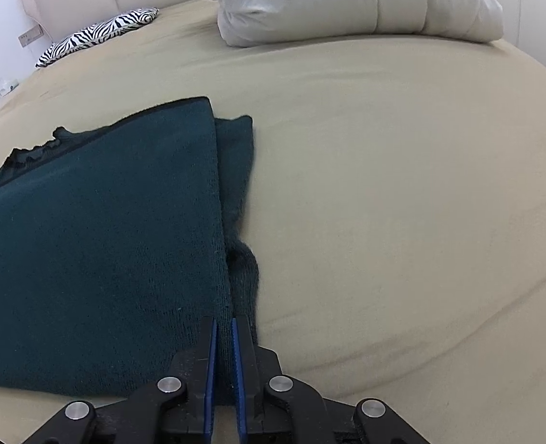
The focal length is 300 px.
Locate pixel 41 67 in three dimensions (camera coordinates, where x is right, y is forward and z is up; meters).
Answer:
(-1.209, 1.128, 0.929)

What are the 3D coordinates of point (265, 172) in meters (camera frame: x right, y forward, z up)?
(-0.005, 0.228, 0.038)

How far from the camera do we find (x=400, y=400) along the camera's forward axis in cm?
11.2

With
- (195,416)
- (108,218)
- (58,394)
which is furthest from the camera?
(108,218)

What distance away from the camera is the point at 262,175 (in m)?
0.226

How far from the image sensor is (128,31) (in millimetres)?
1181

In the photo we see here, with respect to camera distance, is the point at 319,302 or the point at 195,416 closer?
the point at 195,416

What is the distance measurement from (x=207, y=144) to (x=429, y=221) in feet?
0.570

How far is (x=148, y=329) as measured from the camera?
0.441 ft

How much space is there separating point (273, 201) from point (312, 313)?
8.6 cm

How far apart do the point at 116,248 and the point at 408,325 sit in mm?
174

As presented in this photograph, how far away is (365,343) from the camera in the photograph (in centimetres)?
13.2

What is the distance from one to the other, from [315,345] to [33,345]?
168 mm

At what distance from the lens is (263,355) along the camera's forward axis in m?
0.089

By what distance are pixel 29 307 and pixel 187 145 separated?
173mm

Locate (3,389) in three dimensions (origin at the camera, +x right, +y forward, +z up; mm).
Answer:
(-178, 115, -108)

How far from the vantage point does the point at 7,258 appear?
0.174 meters

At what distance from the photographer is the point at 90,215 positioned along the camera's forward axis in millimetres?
191

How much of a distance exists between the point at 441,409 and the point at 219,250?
0.144 m

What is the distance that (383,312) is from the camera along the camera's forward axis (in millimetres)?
142

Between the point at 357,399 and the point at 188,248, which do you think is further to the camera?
the point at 188,248

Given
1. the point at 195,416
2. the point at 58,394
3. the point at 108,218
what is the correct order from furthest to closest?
the point at 108,218
the point at 58,394
the point at 195,416

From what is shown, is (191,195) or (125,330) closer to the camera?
(125,330)
